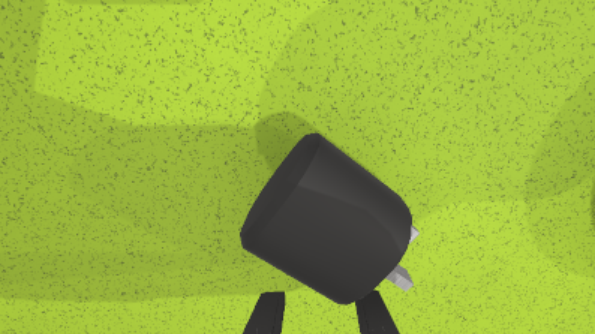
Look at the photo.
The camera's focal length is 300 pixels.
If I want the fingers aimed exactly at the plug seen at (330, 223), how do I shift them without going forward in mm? Right: 3 millimetres / up: 40 millimetres.
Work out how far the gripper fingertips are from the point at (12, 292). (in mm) About 147 millimetres.
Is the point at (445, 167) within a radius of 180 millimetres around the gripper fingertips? Yes.
